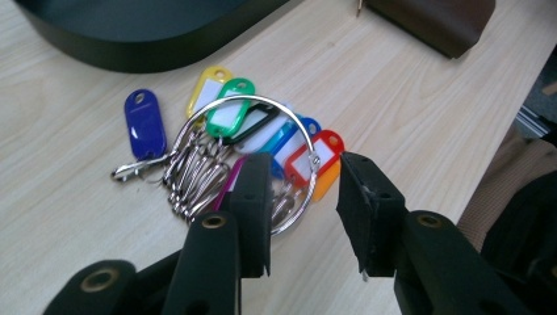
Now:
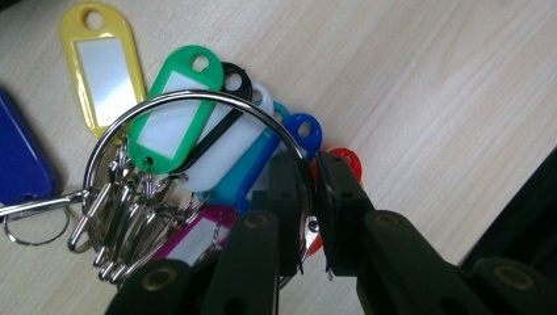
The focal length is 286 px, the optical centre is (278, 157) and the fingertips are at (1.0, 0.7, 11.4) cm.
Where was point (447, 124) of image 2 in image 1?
[405, 154]
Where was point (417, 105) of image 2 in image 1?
[384, 140]
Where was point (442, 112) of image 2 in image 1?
[400, 146]
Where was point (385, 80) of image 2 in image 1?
[362, 125]
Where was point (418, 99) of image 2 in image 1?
[384, 137]
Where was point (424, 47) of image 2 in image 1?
[383, 112]
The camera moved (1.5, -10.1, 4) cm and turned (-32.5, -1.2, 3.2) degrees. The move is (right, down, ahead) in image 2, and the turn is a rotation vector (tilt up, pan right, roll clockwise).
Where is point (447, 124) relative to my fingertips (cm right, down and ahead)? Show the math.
Same point in image 1: (405, 154)
Lens distortion: small
Without the rotation = (405, 154) rotated by (32.5, 1.2, -3.2) degrees = (434, -40)
Shift in y = -40 - 124 = -164 px
Pixels from centre = -40 - 157 = -197 px
Depth = (focal length * move down - pixels from centre * move ahead) / shift = (286 * (-10.1) - (-197) * 4) / (-164) = (-2888.6 - (-788)) / (-164) = -2100.6 / (-164) = 12.8 cm
Right of the camera = (x - centre x) * depth / focal length = (447 - 278) * 12.8 / 286 = 7.6 cm
Down from the camera = (y - centre y) * depth / focal length = (124 - 157) * 12.8 / 286 = -1.5 cm
From the fingertips = (right, down, depth) - fingertips = (7.6, -1.5, 12.8) - (1.0, 0.7, 11.4) = (6.6, -2.2, 1.4) cm
Between the fingers? no
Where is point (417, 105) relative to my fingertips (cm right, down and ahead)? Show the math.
Same point in image 1: (384, 140)
Lens distortion: small
Without the rotation = (384, 140) rotated by (32.5, 1.2, -3.2) degrees = (411, -60)
Shift in y = -60 - 105 = -165 px
Pixels from centre = -60 - 157 = -217 px
Depth = (focal length * move down - pixels from centre * move ahead) / shift = (286 * (-10.1) - (-217) * 4) / (-165) = (-2888.6 - (-868)) / (-165) = -2020.6 / (-165) = 12.2 cm
Right of the camera = (x - centre x) * depth / focal length = (417 - 278) * 12.2 / 286 = 5.9 cm
Down from the camera = (y - centre y) * depth / focal length = (105 - 157) * 12.2 / 286 = -2.2 cm
From the fingertips = (right, down, depth) - fingertips = (5.9, -2.2, 12.2) - (1.0, 0.7, 11.4) = (4.9, -2.9, 0.8) cm
Between the fingers? no
